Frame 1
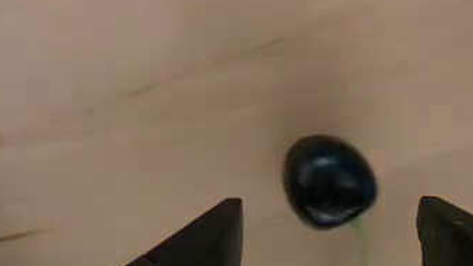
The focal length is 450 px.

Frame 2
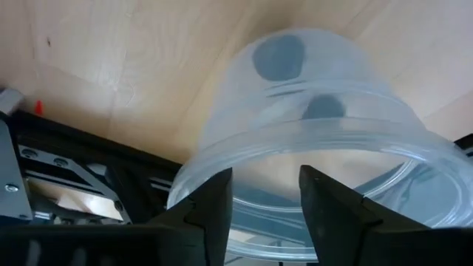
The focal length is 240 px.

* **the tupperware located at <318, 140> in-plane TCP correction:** right by 1.3 cm, then up by 3.0 cm
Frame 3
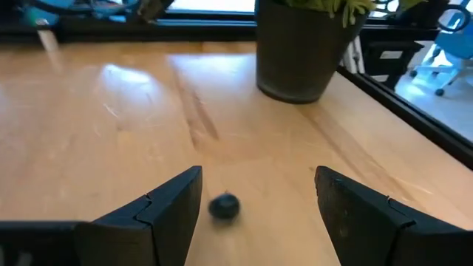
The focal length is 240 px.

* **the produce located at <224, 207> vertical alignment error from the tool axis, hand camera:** down by 1.8 cm
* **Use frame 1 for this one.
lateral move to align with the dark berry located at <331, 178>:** right by 0.3 cm
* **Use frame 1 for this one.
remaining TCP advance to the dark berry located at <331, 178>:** 0.8 cm
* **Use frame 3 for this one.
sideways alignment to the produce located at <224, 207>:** left by 1.7 cm
